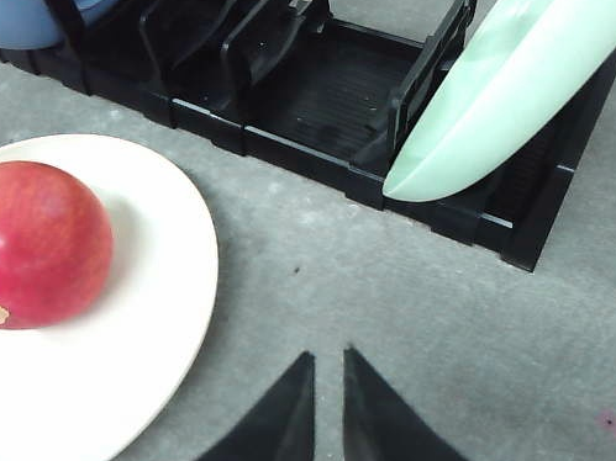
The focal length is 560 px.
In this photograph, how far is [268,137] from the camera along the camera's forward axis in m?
0.318

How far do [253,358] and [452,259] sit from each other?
112 millimetres

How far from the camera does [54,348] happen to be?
284 mm

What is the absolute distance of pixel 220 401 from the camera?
261 millimetres

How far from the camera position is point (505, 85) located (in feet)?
0.530

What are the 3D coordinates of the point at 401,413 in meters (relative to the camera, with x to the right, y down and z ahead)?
(0.016, 0.031, 0.094)

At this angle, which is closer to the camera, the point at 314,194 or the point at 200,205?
the point at 200,205

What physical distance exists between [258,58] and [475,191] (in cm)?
15.8

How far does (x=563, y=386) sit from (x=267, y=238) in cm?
16.3

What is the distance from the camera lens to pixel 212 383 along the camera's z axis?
26.6 centimetres

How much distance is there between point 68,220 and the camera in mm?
247

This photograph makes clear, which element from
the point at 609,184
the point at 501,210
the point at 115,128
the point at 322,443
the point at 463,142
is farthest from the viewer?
the point at 115,128

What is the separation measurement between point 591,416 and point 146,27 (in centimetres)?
28.4

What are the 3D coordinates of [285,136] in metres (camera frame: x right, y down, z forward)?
(-0.012, -0.053, 0.316)

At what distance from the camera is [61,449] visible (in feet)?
0.830

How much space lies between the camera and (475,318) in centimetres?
26.5

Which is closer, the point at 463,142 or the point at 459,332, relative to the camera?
the point at 463,142

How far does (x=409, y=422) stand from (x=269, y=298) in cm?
19.9

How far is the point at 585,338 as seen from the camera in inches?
10.00

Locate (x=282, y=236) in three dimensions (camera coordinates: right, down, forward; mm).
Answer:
(-14, 3, 306)

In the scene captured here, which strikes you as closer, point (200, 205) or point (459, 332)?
point (459, 332)

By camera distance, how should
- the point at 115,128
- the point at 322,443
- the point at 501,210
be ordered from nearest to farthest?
the point at 322,443, the point at 501,210, the point at 115,128

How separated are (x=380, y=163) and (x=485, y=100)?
12.8 centimetres
